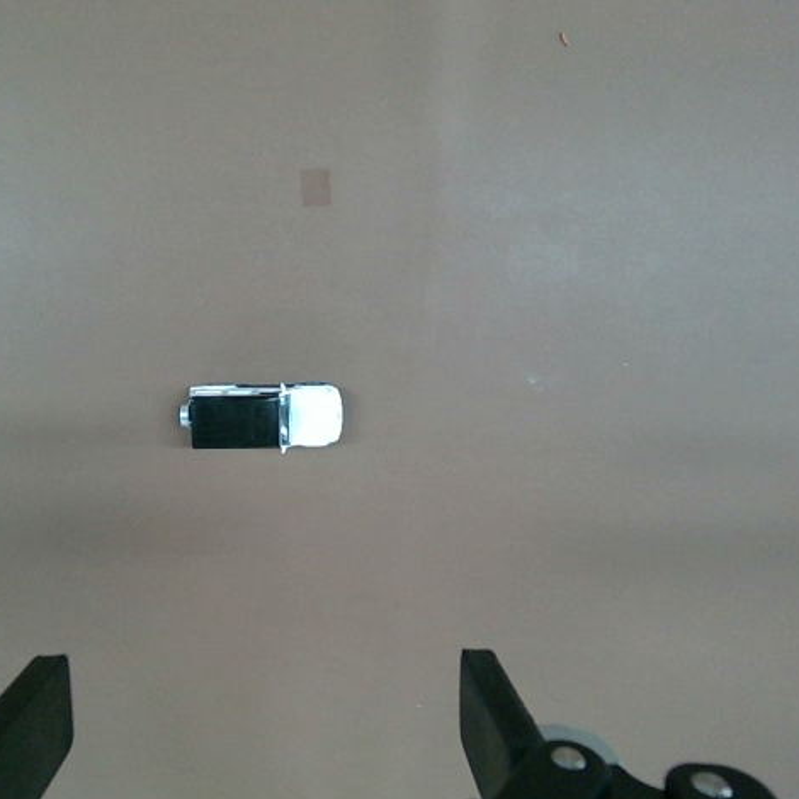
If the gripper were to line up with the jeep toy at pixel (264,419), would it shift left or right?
left
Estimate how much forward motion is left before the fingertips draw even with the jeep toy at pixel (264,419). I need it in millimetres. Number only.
366
